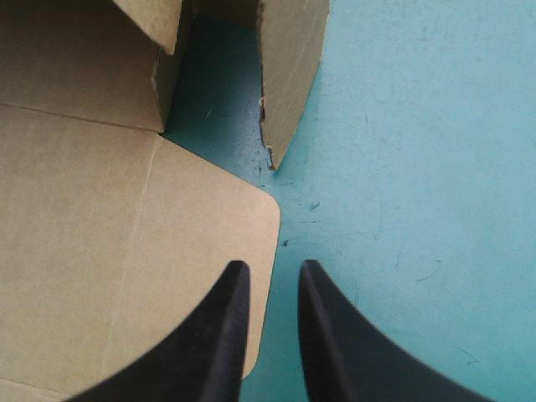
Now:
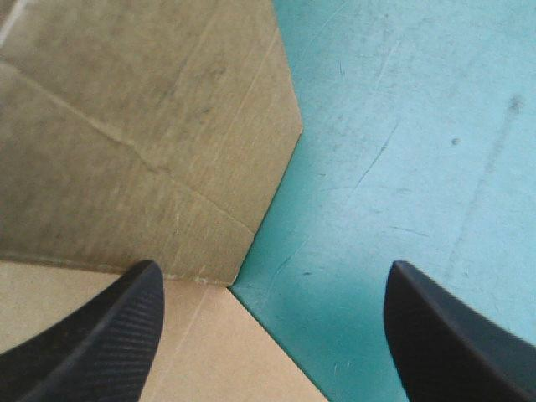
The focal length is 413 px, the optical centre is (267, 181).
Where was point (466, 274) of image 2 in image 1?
[330, 86]
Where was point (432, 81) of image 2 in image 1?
out of view
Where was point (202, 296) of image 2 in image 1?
[152, 151]
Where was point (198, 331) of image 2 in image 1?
[156, 175]
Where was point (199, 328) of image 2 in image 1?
[156, 173]
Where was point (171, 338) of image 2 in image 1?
[136, 186]
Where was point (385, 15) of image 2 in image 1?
out of view
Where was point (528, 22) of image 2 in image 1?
out of view
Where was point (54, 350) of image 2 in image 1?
on the gripper
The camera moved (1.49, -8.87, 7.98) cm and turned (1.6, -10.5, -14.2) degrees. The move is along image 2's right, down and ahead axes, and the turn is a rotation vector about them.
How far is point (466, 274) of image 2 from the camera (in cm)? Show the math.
In image 1: (330, 86)
Lens distortion: small
With the camera's turn undone = (330, 86) rotated by (-1.6, 10.5, 14.2) degrees = (431, 122)
Parallax in y = 122 - 274 = -152 px
Pixels from centre = 122 - 181 = -59 px
Depth = (focal length × move down - pixels from centre × move ahead) / parallax = (413 × (-8.87) - (-59) × 7.98) / (-152) = (-3663.31 - (-470.82)) / (-152) = -3192.49 / (-152) = 21.0 cm
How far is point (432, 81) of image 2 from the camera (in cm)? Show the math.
In image 1: out of view, so can't triangulate
Depth ≈ 23.8 cm
